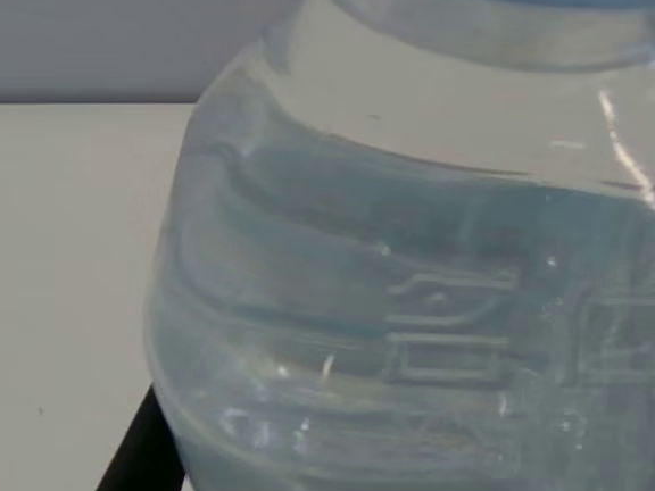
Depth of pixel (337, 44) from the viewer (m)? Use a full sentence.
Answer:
The z-distance from the camera to pixel (337, 44) is 0.304 metres.
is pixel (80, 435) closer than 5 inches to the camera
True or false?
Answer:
False.
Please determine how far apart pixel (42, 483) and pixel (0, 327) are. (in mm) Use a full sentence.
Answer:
Measured in 3D, the distance from pixel (42, 483) to pixel (0, 327) is 58 millimetres.
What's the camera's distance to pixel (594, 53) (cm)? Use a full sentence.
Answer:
Pixel (594, 53) is at a depth of 31.5 centimetres.
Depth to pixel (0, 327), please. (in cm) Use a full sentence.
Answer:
Pixel (0, 327) lies at roughly 22.2 centimetres from the camera.
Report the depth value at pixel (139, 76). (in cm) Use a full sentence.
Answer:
From the viewpoint of this photo, pixel (139, 76) is 31.1 centimetres away.
